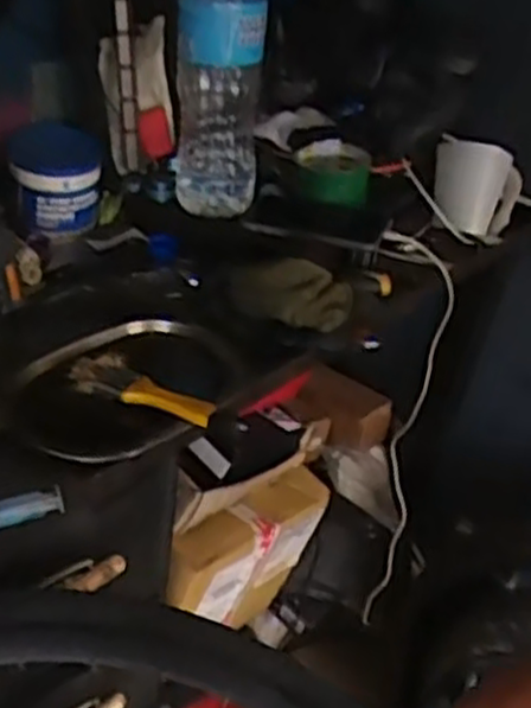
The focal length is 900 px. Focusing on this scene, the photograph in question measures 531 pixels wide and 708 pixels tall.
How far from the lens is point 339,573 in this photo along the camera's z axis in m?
1.373

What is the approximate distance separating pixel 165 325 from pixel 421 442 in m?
0.538

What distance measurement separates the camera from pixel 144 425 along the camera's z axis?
0.770 m

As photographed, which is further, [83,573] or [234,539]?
[234,539]

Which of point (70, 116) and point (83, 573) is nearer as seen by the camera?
point (83, 573)

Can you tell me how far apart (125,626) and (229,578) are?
47.5 cm

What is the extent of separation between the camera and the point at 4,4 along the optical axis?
2.990ft

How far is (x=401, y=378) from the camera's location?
139.2 centimetres

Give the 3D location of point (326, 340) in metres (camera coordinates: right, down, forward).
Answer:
(0.057, -0.012, 0.852)

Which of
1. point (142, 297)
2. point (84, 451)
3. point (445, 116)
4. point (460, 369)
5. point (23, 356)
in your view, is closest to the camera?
point (84, 451)

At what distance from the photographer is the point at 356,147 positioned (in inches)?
41.33

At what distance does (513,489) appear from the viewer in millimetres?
1245

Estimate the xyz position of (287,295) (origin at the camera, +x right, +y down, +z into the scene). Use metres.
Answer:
(0.020, -0.055, 0.861)

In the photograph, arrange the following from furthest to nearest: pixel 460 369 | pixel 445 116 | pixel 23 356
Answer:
1. pixel 460 369
2. pixel 445 116
3. pixel 23 356

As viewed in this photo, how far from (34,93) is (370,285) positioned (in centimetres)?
42.6

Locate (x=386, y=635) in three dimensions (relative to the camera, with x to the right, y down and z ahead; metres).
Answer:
(0.200, 0.465, 1.500)

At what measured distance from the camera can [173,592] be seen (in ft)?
3.398

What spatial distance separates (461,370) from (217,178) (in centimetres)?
44.2

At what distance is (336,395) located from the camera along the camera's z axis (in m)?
1.405

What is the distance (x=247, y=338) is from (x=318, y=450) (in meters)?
0.466

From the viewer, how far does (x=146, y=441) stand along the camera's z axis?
755 millimetres

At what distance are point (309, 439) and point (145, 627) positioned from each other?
2.382 ft
